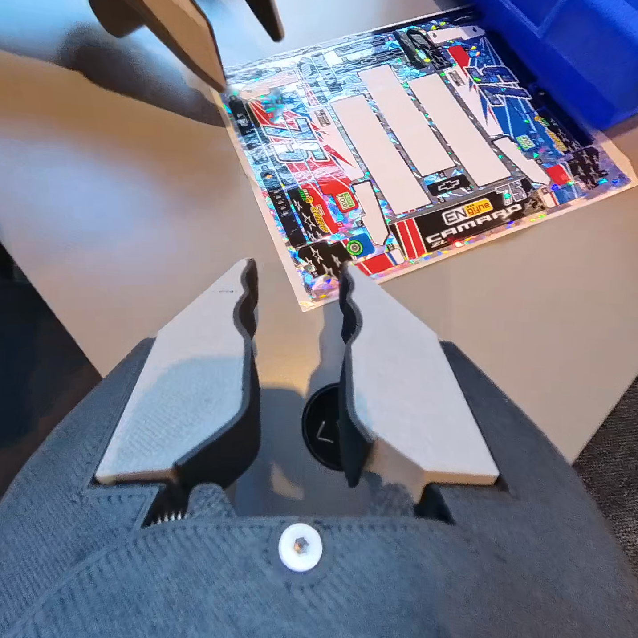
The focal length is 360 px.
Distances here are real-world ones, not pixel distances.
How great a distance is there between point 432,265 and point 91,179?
0.18 meters

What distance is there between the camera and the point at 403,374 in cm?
8.6

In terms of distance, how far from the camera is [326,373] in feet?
0.53

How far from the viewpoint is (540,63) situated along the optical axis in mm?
212

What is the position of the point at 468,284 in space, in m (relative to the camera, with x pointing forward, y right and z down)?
(0.179, 0.072, -0.018)

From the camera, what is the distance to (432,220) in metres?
0.19

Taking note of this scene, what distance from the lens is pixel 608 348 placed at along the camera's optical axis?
0.17 m

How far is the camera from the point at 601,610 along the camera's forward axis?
52 mm

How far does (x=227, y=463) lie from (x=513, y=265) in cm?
17.1

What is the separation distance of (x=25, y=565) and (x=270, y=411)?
0.11m

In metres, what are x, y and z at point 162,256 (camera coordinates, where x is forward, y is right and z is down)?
(0.169, -0.077, -0.031)

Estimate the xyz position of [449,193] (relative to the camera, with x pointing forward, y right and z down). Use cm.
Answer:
(19.3, 6.9, -6.8)

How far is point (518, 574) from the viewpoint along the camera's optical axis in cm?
5.1

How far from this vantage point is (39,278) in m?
0.16

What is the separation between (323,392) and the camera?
0.16 metres
